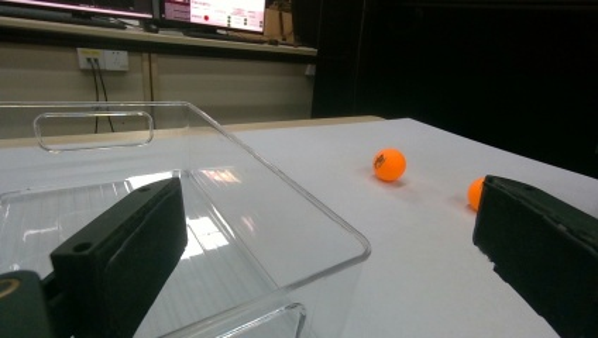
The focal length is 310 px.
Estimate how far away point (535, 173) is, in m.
0.48
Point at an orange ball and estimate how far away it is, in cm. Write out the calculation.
Pixel: (389, 162)
Edges: (373, 164), (405, 164)
Apparent size = 405 - 373 = 32 px
True size ≈ 3.8 cm
Distance = focal length × true size / apparent size = 310 × 3.8 / 32 = 36.8 cm
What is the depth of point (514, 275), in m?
0.07
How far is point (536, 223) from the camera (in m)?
0.06
